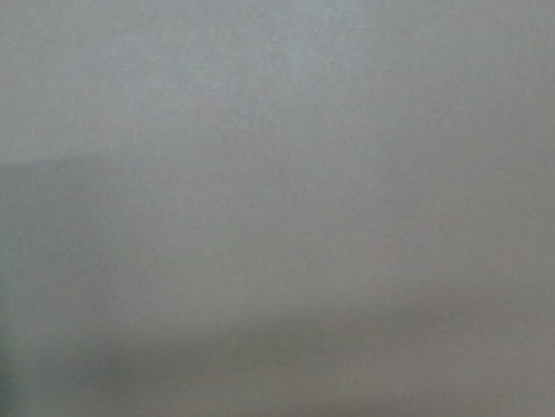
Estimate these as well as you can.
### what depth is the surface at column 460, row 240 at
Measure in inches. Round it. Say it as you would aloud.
twenty inches

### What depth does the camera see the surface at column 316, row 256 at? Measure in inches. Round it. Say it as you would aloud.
twenty inches

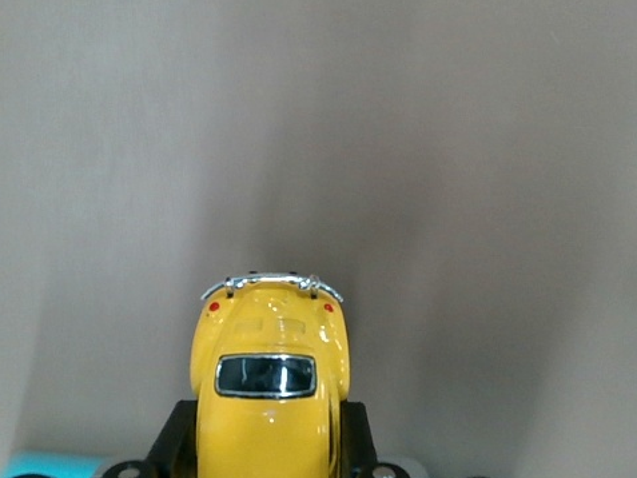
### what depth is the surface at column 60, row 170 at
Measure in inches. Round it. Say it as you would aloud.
eleven inches

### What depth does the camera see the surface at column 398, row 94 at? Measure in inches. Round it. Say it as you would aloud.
twelve inches

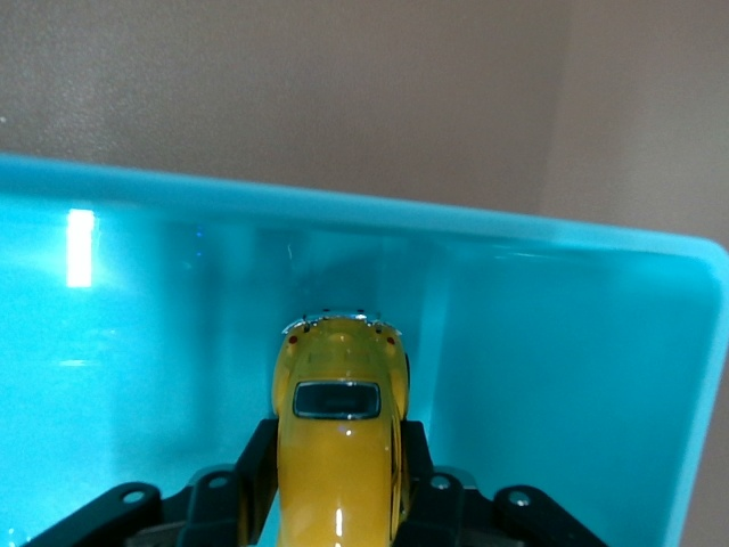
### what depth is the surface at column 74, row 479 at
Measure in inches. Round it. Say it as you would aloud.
six inches

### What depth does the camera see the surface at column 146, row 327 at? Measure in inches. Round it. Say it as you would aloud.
six inches

